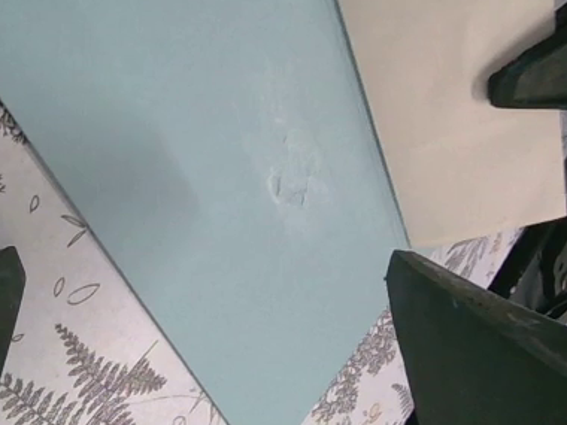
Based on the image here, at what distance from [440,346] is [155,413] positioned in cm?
11.2

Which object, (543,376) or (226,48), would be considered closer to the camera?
(543,376)

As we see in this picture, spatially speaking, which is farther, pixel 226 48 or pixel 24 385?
pixel 226 48

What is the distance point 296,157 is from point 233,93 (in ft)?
0.133

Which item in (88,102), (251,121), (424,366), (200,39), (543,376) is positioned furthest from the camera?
(251,121)

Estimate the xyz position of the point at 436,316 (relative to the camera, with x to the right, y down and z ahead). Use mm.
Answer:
(27, 19, 123)

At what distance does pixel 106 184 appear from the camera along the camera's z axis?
0.162 metres

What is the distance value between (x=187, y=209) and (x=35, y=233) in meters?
0.049

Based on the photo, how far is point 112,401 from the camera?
7.27 inches

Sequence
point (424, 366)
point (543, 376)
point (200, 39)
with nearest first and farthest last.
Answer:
point (543, 376) < point (424, 366) < point (200, 39)

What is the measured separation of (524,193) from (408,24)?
0.312 ft

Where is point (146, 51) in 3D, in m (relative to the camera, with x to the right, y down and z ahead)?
(-0.035, -0.042, 0.161)

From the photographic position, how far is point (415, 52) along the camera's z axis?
0.736 ft

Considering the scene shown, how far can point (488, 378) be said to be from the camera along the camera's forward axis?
0.330 feet

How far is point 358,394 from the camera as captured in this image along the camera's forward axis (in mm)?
301

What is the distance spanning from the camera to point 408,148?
0.256 meters

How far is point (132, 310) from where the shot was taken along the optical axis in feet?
0.593

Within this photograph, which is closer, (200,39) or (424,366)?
(424,366)

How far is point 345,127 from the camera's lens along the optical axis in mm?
238

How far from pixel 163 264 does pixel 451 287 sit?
0.302 ft

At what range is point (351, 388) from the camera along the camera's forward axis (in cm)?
29.5

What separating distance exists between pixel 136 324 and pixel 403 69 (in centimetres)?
12.6

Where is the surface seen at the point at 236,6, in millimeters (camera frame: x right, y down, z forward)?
(-14, -59, 181)
